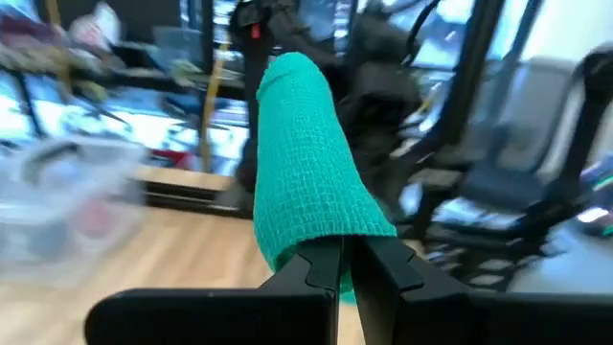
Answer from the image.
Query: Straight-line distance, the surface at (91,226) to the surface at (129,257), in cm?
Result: 8.4
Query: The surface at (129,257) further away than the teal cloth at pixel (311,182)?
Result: Yes.
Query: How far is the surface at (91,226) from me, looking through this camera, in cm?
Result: 51.2
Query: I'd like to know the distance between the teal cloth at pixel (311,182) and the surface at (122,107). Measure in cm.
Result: 390.3
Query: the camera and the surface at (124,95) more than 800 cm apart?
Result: No.
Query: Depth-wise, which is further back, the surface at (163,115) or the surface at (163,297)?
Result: surface at (163,115)
